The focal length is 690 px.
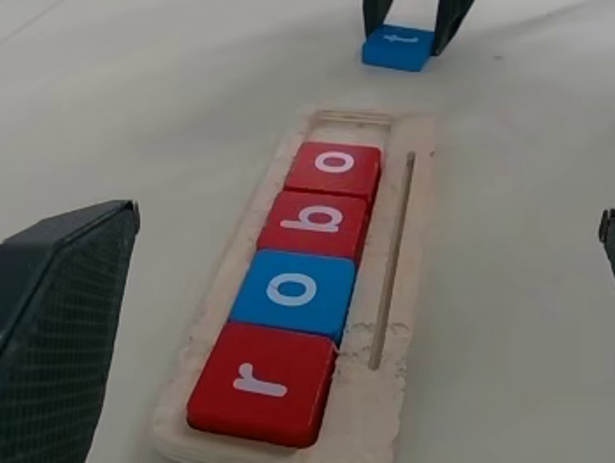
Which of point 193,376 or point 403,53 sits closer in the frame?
point 193,376

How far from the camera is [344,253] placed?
0.204m

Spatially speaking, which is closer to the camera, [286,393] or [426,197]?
[286,393]

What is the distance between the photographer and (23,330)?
6.5cm

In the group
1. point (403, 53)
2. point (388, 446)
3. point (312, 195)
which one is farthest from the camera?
point (403, 53)

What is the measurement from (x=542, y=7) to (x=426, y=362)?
0.887 ft

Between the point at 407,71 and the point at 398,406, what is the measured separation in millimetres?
199

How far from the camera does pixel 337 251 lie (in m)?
0.205

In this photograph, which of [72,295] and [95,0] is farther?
[95,0]

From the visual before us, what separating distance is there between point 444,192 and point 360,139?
43mm

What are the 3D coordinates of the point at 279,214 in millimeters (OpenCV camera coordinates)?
(-9, -5, 221)

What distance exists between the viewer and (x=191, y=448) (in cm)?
16.0

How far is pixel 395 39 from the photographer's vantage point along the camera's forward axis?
1.081 feet

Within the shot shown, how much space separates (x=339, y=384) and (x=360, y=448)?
0.70 inches

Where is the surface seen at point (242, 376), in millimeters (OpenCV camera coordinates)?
(-15, 34, 168)

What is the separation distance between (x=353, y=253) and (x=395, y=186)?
4.7 centimetres

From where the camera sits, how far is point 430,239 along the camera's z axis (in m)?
0.229

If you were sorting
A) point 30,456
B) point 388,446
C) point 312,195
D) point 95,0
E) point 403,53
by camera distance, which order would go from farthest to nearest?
point 95,0, point 403,53, point 312,195, point 388,446, point 30,456

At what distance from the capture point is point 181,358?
18.1 centimetres

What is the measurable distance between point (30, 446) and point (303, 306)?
122mm

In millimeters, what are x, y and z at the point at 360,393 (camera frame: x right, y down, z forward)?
(13, 39, 169)

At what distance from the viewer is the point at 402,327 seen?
185mm

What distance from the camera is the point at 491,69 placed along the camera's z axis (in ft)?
1.064
